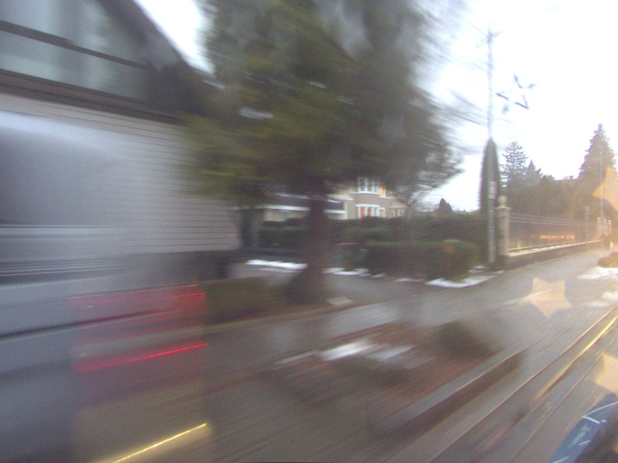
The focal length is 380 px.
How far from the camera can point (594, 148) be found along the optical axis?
56.1 m

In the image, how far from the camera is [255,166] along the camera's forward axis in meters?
5.36

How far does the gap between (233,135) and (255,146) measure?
677 millimetres

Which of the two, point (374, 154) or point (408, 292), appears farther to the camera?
point (408, 292)

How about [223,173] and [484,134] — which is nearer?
[484,134]

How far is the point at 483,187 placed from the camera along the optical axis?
14281 mm

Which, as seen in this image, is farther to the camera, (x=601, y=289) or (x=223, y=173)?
(x=601, y=289)

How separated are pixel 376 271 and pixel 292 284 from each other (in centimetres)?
588

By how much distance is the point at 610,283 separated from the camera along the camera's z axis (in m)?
11.1

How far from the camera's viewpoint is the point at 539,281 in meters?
10.9

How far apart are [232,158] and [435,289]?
6.22 metres

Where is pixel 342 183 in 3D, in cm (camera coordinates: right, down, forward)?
(71, -99, 829)

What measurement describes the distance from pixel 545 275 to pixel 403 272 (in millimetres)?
4625

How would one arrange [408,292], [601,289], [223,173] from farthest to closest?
[601,289]
[408,292]
[223,173]

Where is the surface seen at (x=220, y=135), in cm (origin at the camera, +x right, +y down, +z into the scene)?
(-128, -133, 542)

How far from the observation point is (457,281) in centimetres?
1025

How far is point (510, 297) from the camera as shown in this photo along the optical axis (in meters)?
8.44

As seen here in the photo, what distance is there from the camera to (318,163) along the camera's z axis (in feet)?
16.7

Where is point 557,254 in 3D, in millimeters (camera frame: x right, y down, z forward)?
(12886, 1117, 20739)

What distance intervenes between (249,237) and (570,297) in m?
14.4

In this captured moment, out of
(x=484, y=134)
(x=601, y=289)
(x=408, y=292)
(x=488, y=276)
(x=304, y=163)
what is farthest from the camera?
(x=488, y=276)

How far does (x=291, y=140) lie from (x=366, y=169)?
1.41 meters

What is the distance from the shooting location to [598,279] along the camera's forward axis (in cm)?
1192
